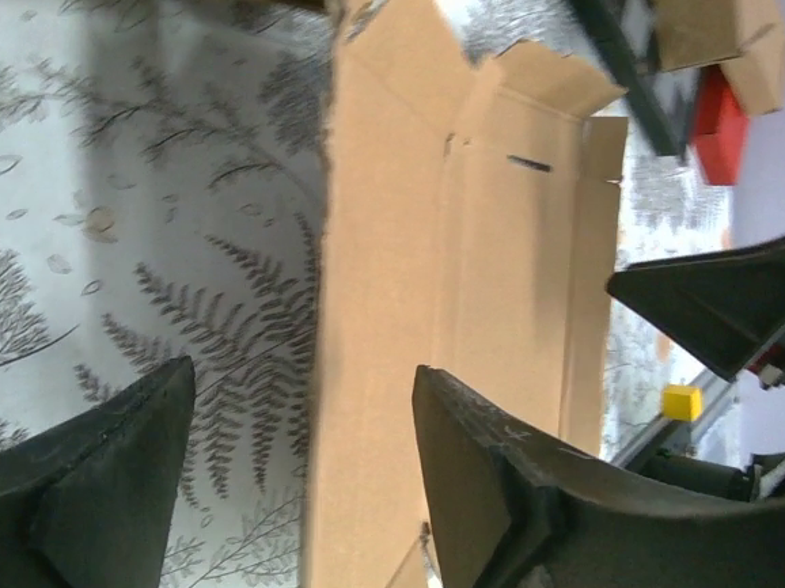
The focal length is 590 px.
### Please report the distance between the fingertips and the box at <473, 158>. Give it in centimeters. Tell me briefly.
Estimated at 19.6 centimeters.

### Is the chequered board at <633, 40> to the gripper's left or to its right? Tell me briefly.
Right, as far as I can tell.

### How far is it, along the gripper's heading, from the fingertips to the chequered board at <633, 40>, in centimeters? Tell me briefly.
About 32.1 centimeters, forward only.

